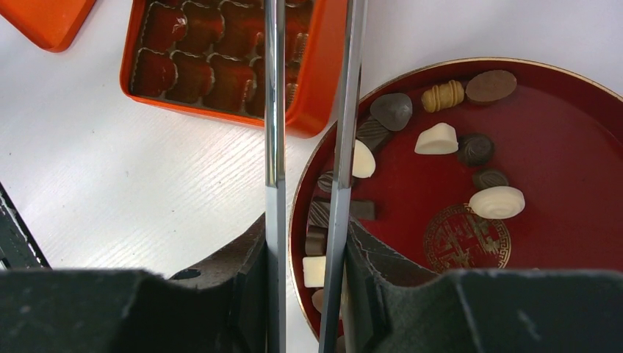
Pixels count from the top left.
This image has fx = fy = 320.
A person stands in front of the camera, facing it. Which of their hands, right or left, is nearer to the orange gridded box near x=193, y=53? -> Right.
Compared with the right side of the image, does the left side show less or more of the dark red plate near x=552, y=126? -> Less.
